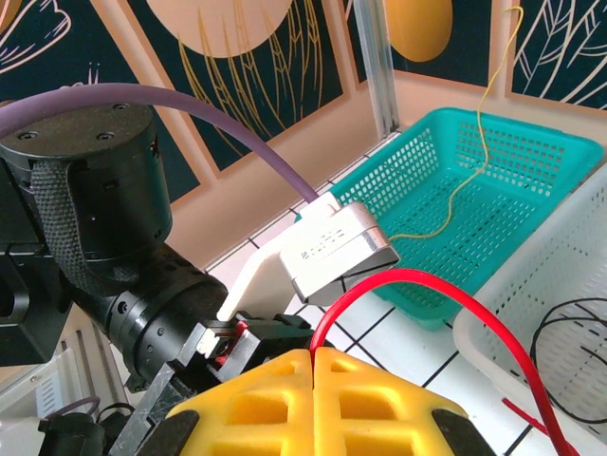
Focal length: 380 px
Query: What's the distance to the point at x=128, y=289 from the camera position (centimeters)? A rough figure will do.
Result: 18 cm
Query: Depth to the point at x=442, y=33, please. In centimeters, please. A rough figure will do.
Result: 64 cm
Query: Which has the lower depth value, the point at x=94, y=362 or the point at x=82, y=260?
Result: the point at x=82, y=260
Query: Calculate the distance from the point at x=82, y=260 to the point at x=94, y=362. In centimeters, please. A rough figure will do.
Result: 56 cm
